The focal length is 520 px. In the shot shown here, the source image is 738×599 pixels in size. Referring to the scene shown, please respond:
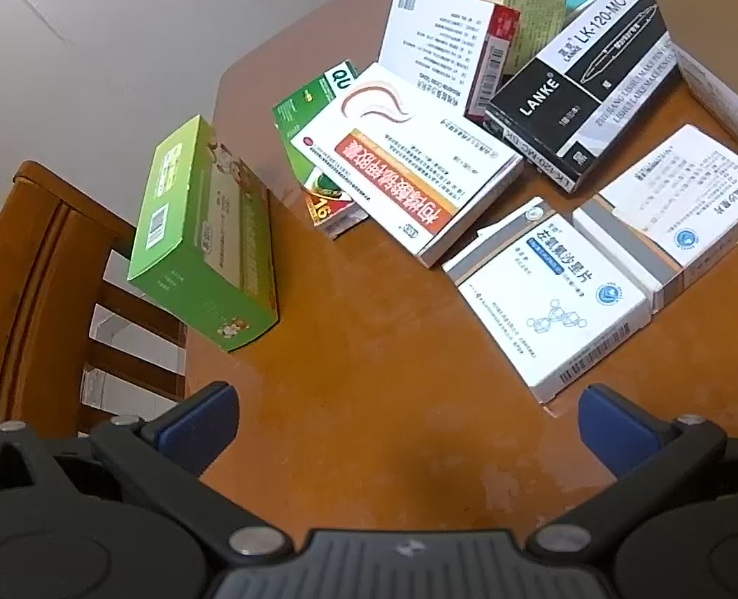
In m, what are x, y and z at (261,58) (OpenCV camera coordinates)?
(-0.138, -0.294, 0.589)

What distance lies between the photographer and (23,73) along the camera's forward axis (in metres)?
0.981

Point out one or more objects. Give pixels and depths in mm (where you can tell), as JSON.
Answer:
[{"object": "wooden chair", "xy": [23, 297], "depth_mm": 446}, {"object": "green carton", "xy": [205, 240], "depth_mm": 283}, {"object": "orange band", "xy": [394, 181]}, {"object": "wooden counter", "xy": [387, 352], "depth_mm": 266}, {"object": "cardboard box", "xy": [687, 206], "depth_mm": 193}, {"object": "small green packet", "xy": [296, 107], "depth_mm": 355}]

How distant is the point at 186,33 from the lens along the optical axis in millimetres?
1015

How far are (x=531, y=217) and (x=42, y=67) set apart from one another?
1252 millimetres

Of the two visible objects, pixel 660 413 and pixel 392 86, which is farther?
pixel 392 86

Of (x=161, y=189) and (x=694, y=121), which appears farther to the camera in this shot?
(x=161, y=189)

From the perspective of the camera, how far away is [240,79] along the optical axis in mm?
584

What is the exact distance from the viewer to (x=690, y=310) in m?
0.191

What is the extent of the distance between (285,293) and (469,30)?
19.4 cm

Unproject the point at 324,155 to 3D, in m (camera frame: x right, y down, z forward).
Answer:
(-0.027, -0.084, 0.301)

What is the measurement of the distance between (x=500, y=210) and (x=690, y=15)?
0.143 m

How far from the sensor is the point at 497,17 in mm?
248

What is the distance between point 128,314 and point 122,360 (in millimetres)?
64

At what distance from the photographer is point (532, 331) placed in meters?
0.207

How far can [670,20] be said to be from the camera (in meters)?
0.196

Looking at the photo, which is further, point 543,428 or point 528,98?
point 528,98

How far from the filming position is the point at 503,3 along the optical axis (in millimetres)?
256
